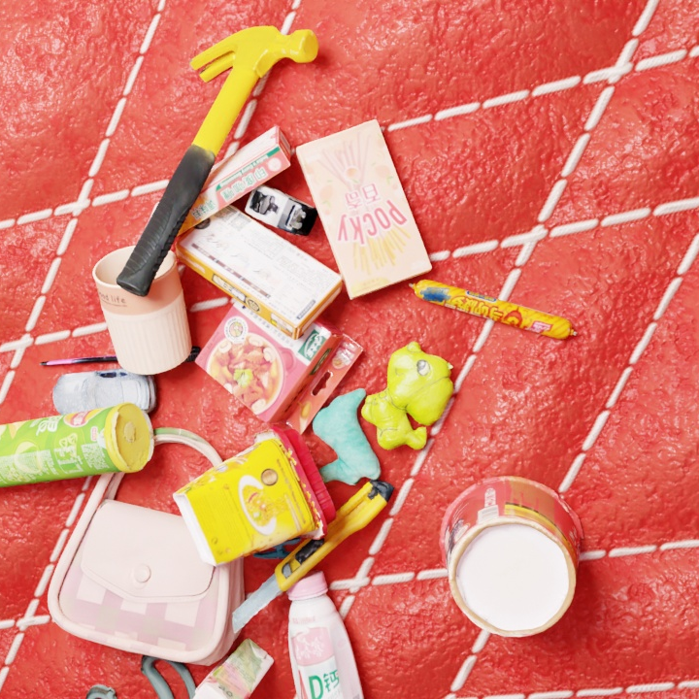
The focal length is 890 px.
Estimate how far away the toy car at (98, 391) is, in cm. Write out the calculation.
Edge pixels: (52, 391), (156, 391)
Physical size parallel to the image plane ~ 11.1 cm
Size in the image = 156 - 52 = 104 px
Depth = focal length * physical size / size in the image = 890 * 11.1 / 104 = 95.0 cm
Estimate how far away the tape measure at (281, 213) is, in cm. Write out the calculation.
Edge pixels: (249, 195), (312, 226)
Physical size parallel to the image plane ~ 7.0 cm
Size in the image = sqrt((312 - 249)**2 + (226 - 195)**2) = 70 px
Depth = focal length * physical size / size in the image = 890 * 7.0 / 70 = 89.0 cm
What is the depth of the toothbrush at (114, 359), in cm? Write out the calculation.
Edge pixels: (41, 366), (200, 349)
Physical size parallel to the image plane ~ 17.3 cm
Size in the image = sqrt((200 - 41)**2 + (366 - 349)**2) = 160 px
Depth = focal length * physical size / size in the image = 890 * 17.3 / 160 = 96.2 cm
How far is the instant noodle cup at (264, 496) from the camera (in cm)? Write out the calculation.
Edge pixels: (189, 531), (318, 472)
Physical size parallel to the image plane ~ 13.7 cm
Size in the image = sqrt((318 - 189)**2 + (531 - 472)**2) = 142 px
Depth = focal length * physical size / size in the image = 890 * 13.7 / 142 = 85.9 cm
